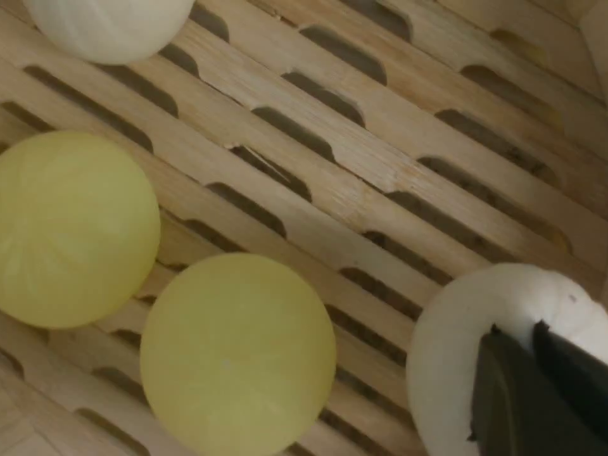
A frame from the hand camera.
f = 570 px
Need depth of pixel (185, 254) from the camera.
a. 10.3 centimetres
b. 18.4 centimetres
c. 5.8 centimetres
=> b
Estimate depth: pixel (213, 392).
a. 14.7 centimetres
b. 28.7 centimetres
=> a
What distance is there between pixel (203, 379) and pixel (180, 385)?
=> 0.7 centimetres.
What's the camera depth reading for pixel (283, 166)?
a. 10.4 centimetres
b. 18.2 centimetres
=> b
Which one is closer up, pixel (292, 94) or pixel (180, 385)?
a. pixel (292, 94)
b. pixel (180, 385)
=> b
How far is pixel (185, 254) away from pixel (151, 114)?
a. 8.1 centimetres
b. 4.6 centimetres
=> b
